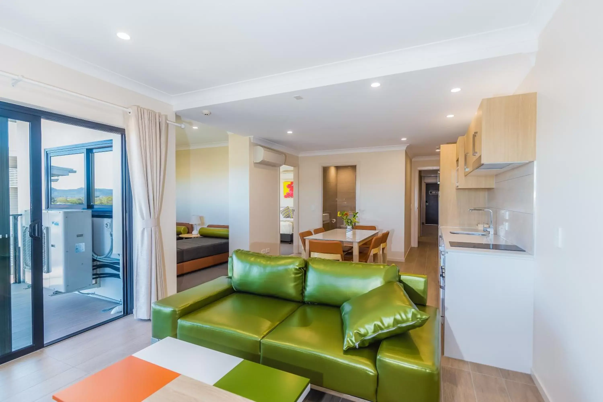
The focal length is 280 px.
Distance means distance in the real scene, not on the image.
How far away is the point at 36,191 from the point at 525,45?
14.1 ft

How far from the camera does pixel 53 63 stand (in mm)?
2551

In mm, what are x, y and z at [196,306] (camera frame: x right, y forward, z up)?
(-869, 2334, -871)

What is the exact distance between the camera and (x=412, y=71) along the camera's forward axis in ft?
8.39

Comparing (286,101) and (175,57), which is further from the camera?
(286,101)

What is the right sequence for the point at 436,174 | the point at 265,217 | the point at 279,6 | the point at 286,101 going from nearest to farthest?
the point at 279,6 → the point at 286,101 → the point at 265,217 → the point at 436,174

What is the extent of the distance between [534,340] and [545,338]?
0.24 metres

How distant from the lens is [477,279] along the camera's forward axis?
238 centimetres

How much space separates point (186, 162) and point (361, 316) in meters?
6.89

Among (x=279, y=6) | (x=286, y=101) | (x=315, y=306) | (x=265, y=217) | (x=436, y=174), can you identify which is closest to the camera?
(x=279, y=6)

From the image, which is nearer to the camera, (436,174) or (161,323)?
(161,323)

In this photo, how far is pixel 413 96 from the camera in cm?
321

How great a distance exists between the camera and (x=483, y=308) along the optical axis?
235cm

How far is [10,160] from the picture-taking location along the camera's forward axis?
240 cm

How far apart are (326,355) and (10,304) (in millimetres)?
2743

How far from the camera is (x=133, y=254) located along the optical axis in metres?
3.27

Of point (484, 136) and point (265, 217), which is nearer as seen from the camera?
point (484, 136)

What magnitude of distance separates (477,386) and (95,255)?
168 inches

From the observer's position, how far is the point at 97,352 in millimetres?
2496

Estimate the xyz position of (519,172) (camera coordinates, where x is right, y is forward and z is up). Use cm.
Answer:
(208, 269, 27)

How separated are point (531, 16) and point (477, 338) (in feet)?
8.27

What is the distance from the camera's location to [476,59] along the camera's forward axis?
2359mm

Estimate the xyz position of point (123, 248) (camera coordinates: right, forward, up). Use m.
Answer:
(-2.09, 3.31, -0.56)
